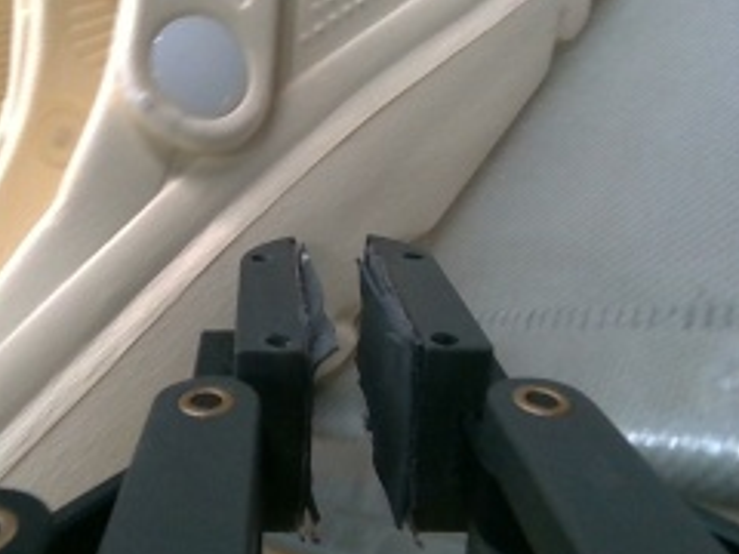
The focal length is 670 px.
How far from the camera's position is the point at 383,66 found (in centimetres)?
12.2

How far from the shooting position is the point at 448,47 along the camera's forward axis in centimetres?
12.9

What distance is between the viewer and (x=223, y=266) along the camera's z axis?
12.0cm

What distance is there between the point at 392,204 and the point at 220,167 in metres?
0.04

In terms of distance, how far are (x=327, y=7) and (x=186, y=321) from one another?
0.199 feet

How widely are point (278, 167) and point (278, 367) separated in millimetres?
53

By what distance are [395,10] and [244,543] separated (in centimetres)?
9.5

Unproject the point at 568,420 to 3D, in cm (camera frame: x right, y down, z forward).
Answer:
(1.9, 1.4, 7.0)

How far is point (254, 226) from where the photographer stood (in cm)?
12.0

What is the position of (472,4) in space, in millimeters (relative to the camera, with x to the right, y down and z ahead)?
(19, -52, 129)

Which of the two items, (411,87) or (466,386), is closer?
(466,386)

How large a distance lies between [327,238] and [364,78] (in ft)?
0.10

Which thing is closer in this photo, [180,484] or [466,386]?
[180,484]

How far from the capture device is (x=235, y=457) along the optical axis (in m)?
0.06

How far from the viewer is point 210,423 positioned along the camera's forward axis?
6.6 cm

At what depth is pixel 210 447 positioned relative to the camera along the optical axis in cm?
6.2

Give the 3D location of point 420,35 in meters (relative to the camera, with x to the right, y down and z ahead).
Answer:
(0.009, -0.045, 0.124)

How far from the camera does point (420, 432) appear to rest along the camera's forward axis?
7.9 cm

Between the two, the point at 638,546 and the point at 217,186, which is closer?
the point at 638,546

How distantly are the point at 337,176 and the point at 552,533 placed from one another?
0.272 ft

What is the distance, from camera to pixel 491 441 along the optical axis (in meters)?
0.07

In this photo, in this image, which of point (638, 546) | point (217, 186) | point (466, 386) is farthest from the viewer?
point (217, 186)

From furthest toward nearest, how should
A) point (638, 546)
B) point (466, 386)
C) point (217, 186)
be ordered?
point (217, 186) → point (466, 386) → point (638, 546)
